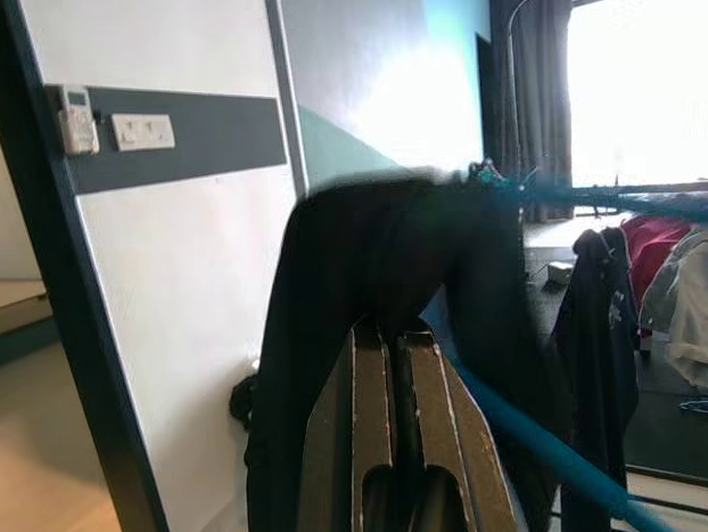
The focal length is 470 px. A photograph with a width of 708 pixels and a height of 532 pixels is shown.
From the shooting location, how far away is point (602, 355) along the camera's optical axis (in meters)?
0.876

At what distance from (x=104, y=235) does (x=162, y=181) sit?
17.7 centimetres

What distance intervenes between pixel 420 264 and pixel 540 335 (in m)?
0.043

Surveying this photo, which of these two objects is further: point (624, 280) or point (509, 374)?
point (624, 280)

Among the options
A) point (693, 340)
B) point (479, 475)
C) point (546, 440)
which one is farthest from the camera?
point (693, 340)

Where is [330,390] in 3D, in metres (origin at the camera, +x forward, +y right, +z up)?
(0.077, -0.004, -0.021)

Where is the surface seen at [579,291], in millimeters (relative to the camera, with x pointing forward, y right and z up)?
(867, 428, -47)

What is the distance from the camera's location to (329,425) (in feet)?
0.234

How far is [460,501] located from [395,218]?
0.208 feet

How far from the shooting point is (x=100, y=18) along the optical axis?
904 millimetres

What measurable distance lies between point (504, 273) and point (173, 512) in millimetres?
1128

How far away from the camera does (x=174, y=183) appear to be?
1041 mm

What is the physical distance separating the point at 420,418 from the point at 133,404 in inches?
41.15

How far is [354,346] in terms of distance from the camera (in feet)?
0.281

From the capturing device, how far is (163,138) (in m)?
1.011

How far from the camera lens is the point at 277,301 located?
0.429 ft

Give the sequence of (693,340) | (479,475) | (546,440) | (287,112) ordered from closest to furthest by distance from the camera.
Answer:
(479,475) < (546,440) < (693,340) < (287,112)

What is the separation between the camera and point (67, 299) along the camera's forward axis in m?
0.948

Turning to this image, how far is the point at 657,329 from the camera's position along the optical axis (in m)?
0.897

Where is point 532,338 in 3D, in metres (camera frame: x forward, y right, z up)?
(0.119, 0.046, -0.019)

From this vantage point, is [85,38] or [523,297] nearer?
[523,297]

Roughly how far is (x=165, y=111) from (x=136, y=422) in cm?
68.1

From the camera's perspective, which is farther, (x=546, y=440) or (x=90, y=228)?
(x=90, y=228)
